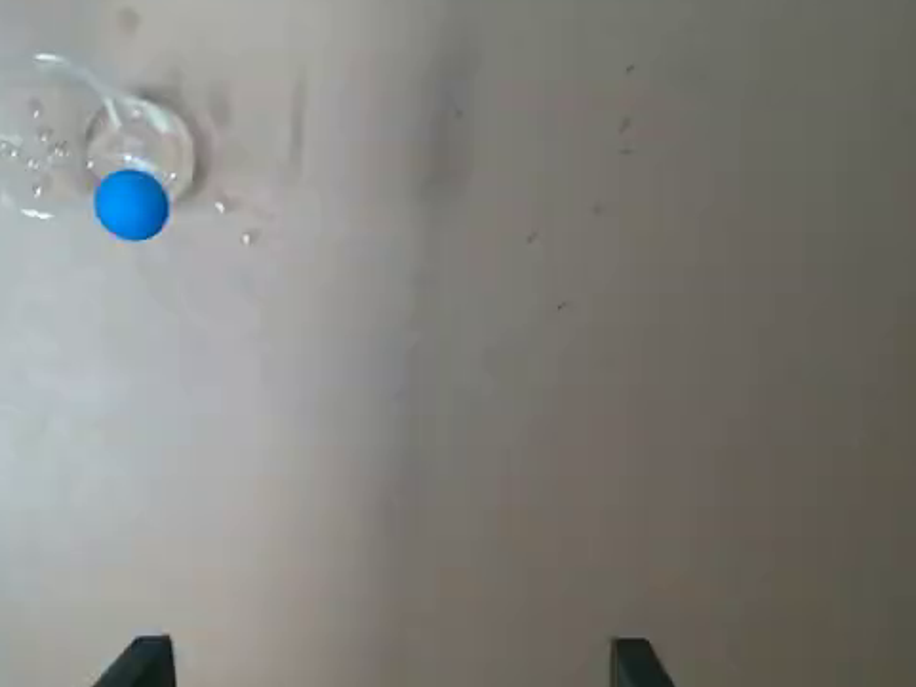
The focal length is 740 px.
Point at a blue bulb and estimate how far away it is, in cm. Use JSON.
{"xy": [128, 198], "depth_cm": 34.6}
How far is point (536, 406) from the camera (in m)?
0.56
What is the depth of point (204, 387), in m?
0.57
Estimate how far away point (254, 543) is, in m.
0.60
